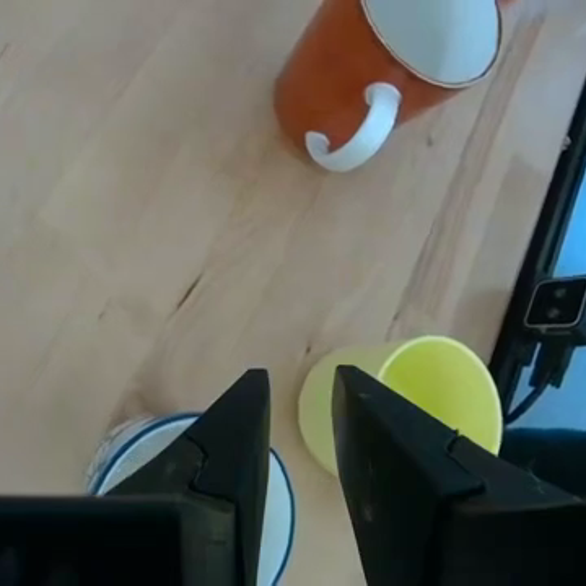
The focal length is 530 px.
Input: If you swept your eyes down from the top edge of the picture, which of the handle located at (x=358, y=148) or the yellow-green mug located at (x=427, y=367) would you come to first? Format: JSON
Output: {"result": "the handle"}
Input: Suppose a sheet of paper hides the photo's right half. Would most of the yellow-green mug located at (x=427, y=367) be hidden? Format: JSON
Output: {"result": "yes"}
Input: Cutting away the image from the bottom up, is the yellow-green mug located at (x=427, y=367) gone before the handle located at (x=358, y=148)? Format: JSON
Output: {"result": "yes"}
